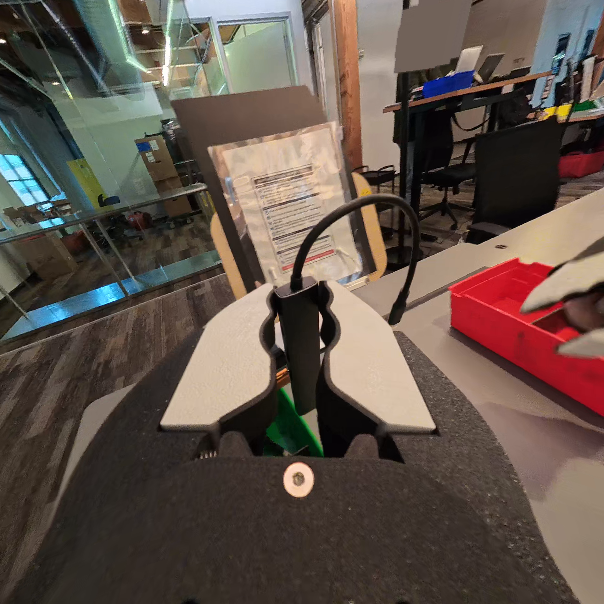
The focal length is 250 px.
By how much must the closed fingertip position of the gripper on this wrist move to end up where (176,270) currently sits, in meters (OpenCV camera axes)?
(-1.567, -0.387, 3.026)

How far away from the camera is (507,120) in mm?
2768

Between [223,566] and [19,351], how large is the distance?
344.2 cm

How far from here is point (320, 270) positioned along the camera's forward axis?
1.706ft

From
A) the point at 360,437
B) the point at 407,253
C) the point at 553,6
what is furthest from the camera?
the point at 553,6

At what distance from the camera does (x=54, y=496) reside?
3.745 feet

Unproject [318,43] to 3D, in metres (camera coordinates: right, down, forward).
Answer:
(0.247, -3.794, 3.725)

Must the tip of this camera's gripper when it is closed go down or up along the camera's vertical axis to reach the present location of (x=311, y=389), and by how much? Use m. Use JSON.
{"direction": "down", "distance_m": 0.069}

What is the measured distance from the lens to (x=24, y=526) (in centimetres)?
106.0

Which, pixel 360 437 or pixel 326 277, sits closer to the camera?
pixel 360 437

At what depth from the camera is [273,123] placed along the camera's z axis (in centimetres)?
48.2

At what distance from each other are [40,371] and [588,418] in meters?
2.954

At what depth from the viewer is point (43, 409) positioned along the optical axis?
1620 millimetres

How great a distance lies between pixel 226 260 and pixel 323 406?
421 millimetres

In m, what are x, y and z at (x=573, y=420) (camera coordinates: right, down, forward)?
(0.405, 0.176, 0.379)

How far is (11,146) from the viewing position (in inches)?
184.38

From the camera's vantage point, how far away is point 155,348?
6.346ft

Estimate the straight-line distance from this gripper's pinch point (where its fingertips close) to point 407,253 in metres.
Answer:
2.407

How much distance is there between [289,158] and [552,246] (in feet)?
3.102

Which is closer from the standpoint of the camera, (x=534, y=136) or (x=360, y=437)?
(x=360, y=437)

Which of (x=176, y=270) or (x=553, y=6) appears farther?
(x=553, y=6)

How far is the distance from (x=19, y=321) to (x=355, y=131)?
4.212 metres

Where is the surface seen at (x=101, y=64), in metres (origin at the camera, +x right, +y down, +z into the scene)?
(-3.432, -4.056, 4.336)

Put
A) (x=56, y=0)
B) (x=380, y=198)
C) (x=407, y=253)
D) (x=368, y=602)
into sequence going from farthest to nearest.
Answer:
(x=56, y=0)
(x=407, y=253)
(x=380, y=198)
(x=368, y=602)

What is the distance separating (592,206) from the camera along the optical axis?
1.048m

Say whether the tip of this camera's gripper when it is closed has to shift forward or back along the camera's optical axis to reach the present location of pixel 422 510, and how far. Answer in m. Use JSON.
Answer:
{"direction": "back", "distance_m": 0.098}

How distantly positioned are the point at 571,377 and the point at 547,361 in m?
0.033
